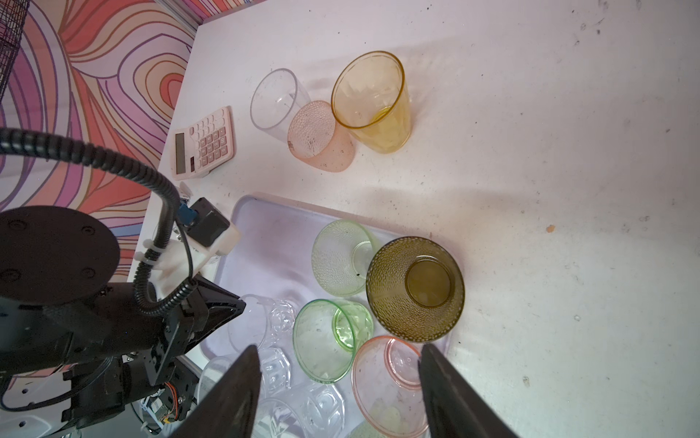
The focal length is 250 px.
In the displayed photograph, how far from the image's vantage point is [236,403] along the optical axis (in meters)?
0.072

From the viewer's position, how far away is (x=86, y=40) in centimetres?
53.6

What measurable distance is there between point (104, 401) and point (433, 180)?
0.558 metres

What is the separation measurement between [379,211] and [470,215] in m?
0.107

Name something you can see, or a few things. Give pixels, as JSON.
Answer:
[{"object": "peach glass", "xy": [320, 136]}]

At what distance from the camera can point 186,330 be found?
213mm

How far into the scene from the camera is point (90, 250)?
0.475 ft

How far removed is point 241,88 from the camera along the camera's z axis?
52.2cm

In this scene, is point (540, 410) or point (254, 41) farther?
point (254, 41)

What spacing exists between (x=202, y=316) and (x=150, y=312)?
4.0cm

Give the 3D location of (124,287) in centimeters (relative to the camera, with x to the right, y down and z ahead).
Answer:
(-18.3, 5.6, 21.1)

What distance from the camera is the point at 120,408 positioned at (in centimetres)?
38.7

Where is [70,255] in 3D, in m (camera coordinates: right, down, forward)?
(-0.149, 0.019, 0.137)

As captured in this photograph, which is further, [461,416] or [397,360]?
[397,360]

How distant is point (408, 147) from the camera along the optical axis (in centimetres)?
32.2

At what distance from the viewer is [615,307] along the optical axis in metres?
0.208

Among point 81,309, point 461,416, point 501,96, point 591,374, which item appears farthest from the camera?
point 501,96

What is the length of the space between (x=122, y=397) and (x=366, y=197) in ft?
1.592
